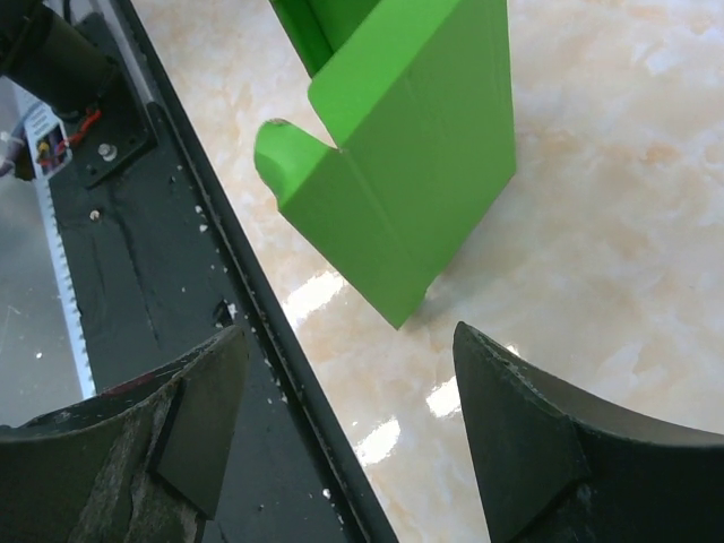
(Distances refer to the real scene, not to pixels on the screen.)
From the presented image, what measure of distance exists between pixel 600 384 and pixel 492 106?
0.130 m

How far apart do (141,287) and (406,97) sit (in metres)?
0.242

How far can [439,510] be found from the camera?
204mm

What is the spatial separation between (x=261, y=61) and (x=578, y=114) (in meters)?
0.230

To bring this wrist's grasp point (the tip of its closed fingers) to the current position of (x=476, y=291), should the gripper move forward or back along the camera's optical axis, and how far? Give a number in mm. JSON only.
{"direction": "forward", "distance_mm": 79}

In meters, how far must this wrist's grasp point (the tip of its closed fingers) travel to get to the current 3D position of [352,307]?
0.100

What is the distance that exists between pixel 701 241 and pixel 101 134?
1.356ft

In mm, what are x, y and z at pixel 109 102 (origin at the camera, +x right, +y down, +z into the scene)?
(-211, -144, 366)

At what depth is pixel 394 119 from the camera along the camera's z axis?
0.437 feet

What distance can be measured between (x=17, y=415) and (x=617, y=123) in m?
0.417

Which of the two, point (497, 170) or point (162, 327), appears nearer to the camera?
point (497, 170)

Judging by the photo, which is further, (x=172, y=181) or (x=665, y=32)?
(x=172, y=181)

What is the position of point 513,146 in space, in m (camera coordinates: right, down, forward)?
(0.074, -0.063, 0.217)

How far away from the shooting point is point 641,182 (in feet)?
0.708

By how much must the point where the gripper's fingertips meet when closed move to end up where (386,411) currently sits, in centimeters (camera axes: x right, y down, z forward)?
(1.6, 4.9, 7.7)

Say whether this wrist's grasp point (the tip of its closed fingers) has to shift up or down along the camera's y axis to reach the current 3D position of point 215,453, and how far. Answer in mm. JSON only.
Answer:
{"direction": "down", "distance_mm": 25}

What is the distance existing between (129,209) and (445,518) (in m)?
0.295

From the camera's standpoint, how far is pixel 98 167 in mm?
348

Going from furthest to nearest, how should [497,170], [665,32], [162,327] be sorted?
[162,327]
[665,32]
[497,170]

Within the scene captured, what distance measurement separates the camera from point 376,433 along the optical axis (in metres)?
0.224

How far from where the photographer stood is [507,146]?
8.26 inches

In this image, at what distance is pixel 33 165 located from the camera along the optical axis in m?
0.389

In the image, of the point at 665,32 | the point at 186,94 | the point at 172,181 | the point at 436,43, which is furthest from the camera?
the point at 186,94

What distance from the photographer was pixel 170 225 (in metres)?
0.313

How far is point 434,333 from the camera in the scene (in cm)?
22.9

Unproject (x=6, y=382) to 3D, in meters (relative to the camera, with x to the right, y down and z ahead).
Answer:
(-0.256, 0.078, 0.316)
